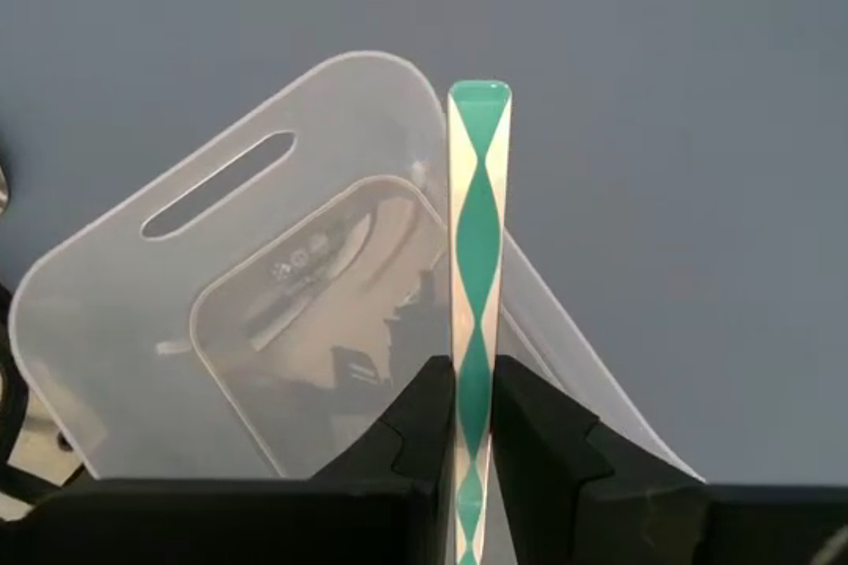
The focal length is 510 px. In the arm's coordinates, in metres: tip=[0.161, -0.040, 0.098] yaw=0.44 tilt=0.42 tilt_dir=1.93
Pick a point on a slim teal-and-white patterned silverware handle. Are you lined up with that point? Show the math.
Slim teal-and-white patterned silverware handle: at (481, 204)
Where the gripper would land: (437, 350)
Offset right in the image ≈ 0.000 m
Offset up in the image ≈ 0.030 m
Image right, in the arm's axes = (cos(yaw), sin(yaw)) = (cos(0.44), sin(0.44)) = (0.905, 0.426)
Image up, in the arm's axes = (-sin(yaw), cos(yaw)) = (-0.426, 0.905)
Move = offset right × image right + offset up × image up = 0.000 × (0.905, 0.426) + 0.030 × (-0.426, 0.905) = (-0.013, 0.027) m
New position = tip + move = (0.161, -0.040) + (-0.013, 0.027) = (0.148, -0.013) m
Distance to move = √((-0.013)² + 0.027²) = 0.030 m
Lined up (within 0.02 m)? 0.030 ≥ 0.02, so no
